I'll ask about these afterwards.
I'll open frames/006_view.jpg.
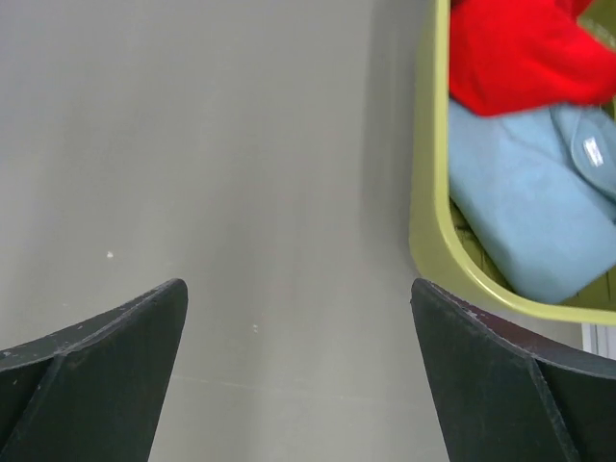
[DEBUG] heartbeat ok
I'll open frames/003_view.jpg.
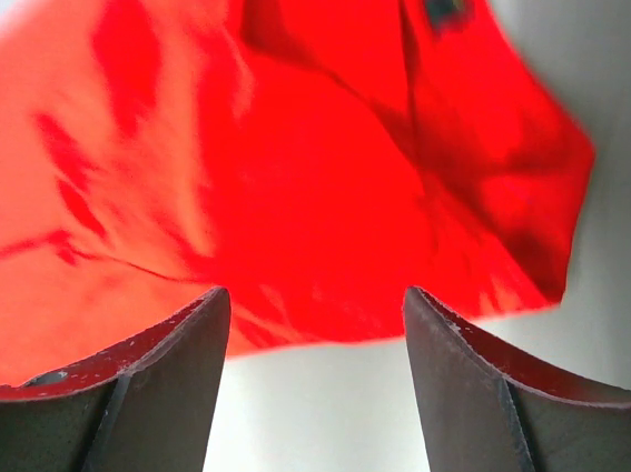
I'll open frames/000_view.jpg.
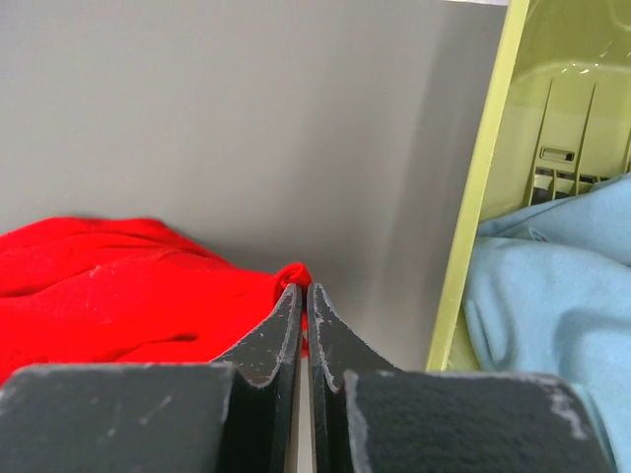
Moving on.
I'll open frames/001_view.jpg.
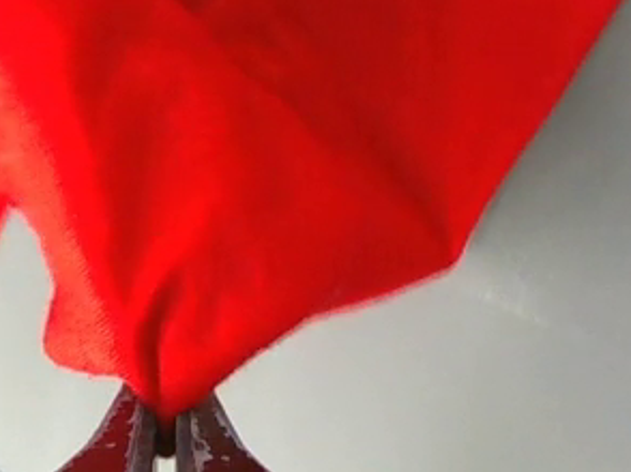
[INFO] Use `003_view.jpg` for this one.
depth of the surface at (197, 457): 11.0 centimeters
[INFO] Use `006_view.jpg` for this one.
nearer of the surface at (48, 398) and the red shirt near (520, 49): the surface at (48, 398)
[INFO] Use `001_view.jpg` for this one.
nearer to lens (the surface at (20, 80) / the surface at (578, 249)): the surface at (20, 80)
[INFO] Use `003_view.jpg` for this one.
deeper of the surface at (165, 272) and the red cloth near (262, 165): the surface at (165, 272)
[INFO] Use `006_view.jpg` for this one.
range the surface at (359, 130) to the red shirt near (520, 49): 17.6 centimeters
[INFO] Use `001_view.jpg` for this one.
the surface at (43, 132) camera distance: 12.0 centimeters
